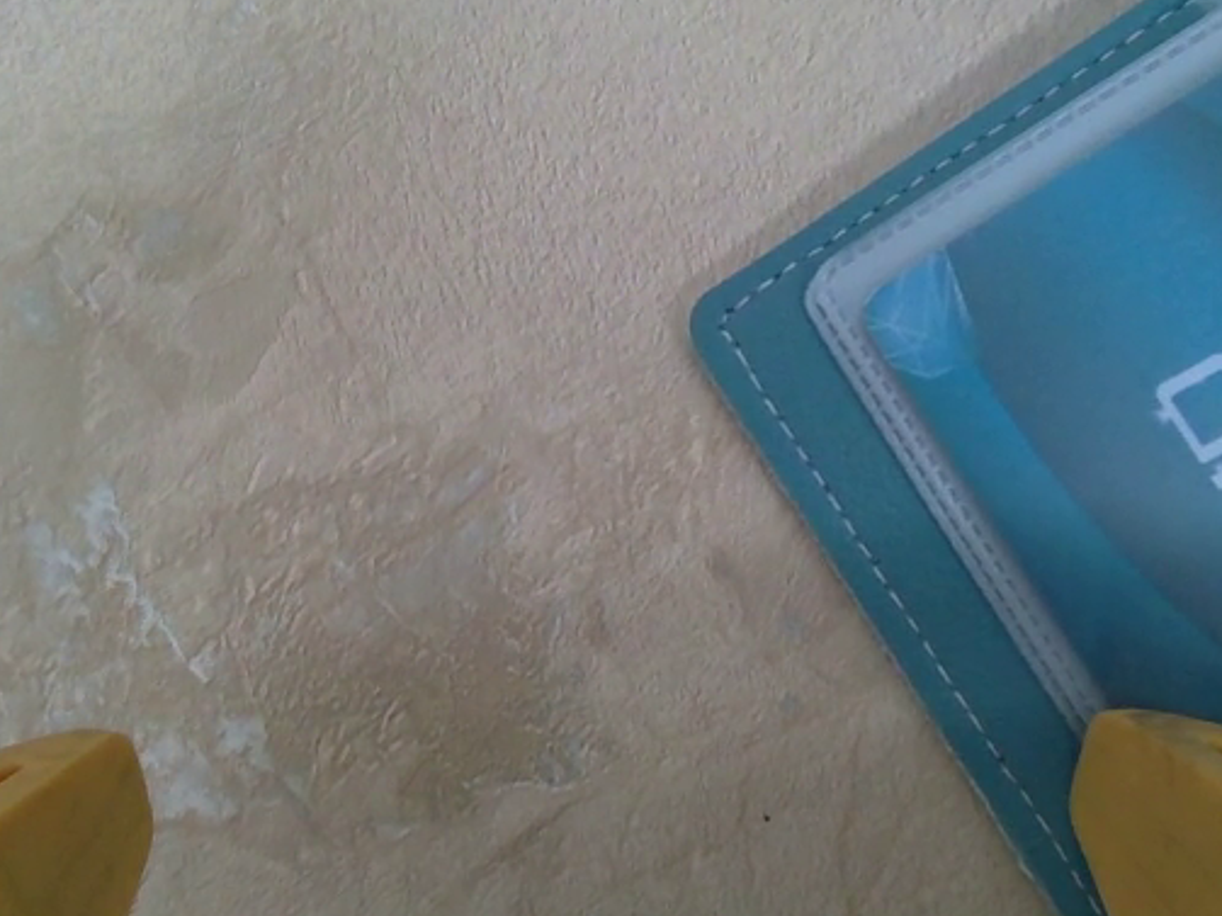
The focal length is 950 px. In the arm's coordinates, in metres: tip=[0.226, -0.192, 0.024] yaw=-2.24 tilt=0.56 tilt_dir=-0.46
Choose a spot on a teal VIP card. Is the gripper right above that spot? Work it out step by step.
Teal VIP card: at (1215, 402)
Spot straight below the gripper: (615, 736)
Error right in the image ≈ 0.059 m
Error up in the image ≈ 0.035 m
Image right, in the arm's axes = (cos(yaw), sin(yaw)) = (cos(-2.24), sin(-2.24)) = (-0.620, -0.784)
Image up, in the arm's axes = (-sin(yaw), cos(yaw)) = (0.784, -0.620)
Move = error right × image right + error up × image up = 0.059 × (-0.620, -0.784) + 0.035 × (0.784, -0.620) = (-0.009, -0.068) m
New position = tip + move = (0.226, -0.192) + (-0.009, -0.068) = (0.217, -0.260) m
Length of the move = √((-0.009)² + (-0.068)²) = 0.069 m
Lined up (within 0.02 m)? 0.069 ≥ 0.02, so no
